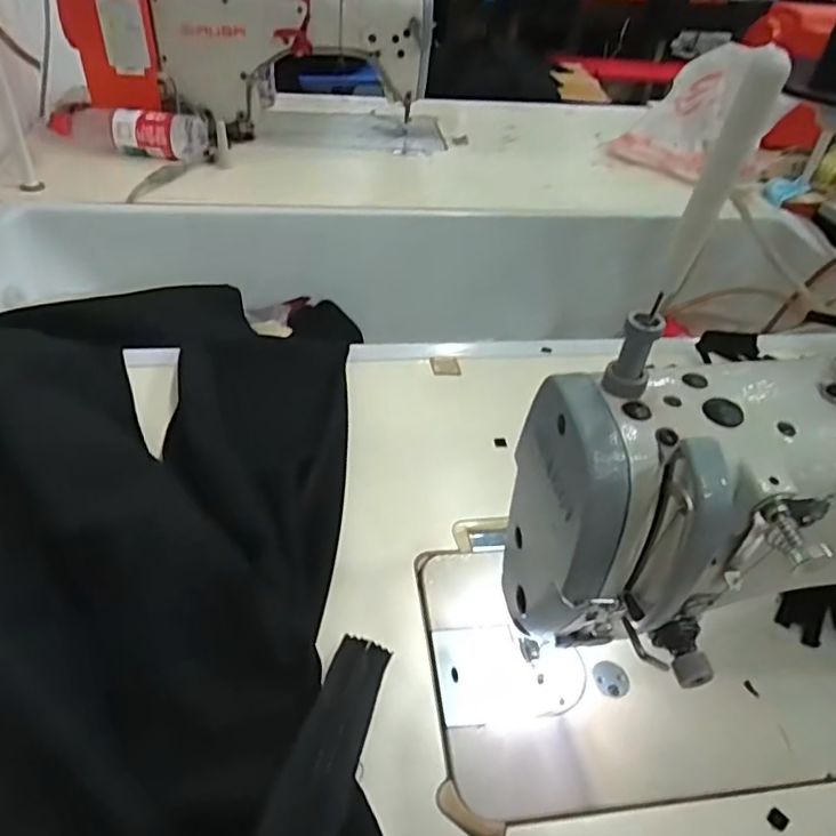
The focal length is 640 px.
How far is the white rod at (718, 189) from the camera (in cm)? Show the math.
Edge pixels: (770, 45), (657, 314)
Physical size ≈ 9.3 cm
Size in pixels = √((770 − 657)² + (314 − 45)²) = 292 px
Depth = focal length × physical size ÷ size in pixels = 640 × 9.3 ÷ 292 = 20.4 cm
